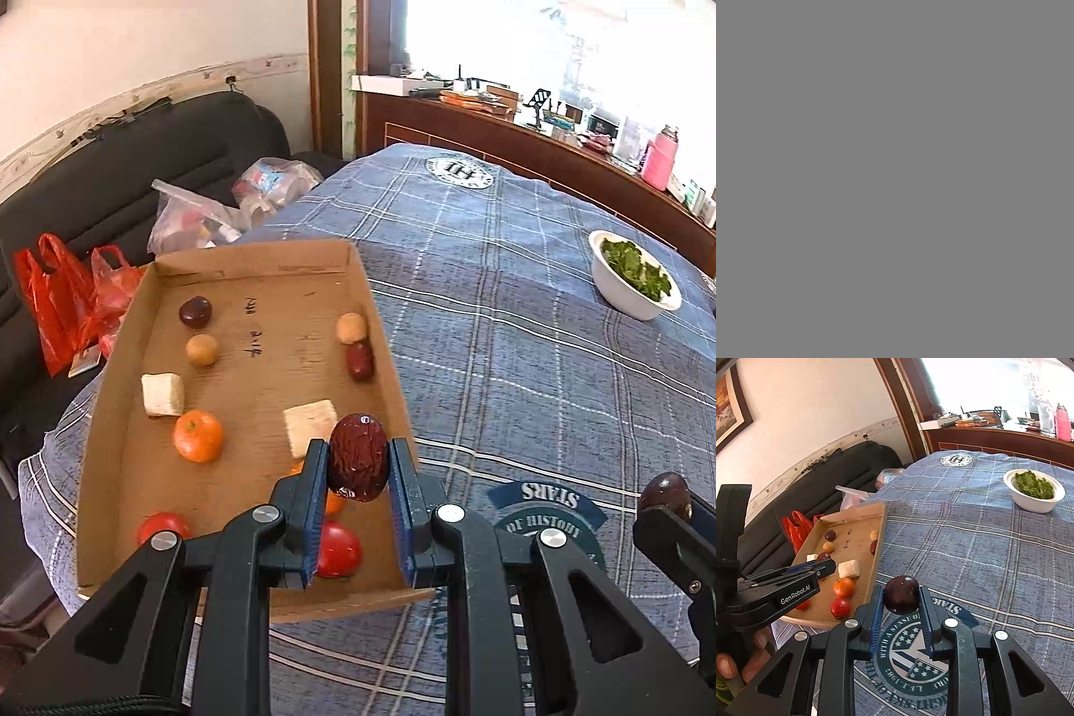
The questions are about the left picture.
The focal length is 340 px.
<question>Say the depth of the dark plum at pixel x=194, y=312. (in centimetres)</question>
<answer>Close to 26.4 centimetres.</answer>
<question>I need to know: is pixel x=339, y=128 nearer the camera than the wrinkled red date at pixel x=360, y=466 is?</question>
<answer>No.</answer>
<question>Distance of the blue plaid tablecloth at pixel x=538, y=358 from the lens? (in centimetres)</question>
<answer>27.9 centimetres from the camera.</answer>
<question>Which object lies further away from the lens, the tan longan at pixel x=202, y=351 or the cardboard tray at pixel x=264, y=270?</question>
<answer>My answer is the cardboard tray.</answer>
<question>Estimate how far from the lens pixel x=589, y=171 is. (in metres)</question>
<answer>Roughly 0.590 metres.</answer>
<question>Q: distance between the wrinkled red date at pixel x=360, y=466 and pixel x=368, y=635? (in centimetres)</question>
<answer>They're about 12.9 centimetres apart.</answer>
